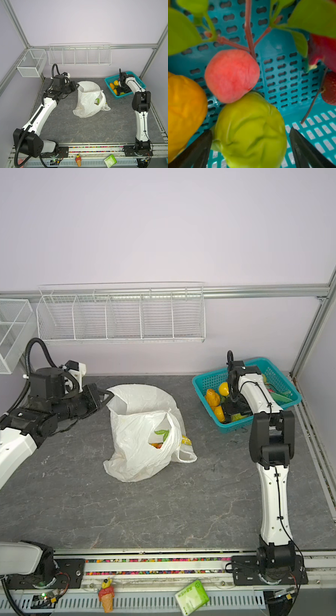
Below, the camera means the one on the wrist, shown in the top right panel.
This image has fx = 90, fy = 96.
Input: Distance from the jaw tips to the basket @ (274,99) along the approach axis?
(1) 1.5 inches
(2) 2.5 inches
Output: (1) 1.5 inches
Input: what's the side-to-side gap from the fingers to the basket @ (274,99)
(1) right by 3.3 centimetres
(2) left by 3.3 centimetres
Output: (1) right by 3.3 centimetres
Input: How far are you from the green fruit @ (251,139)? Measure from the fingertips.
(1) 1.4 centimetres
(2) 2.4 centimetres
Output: (2) 2.4 centimetres
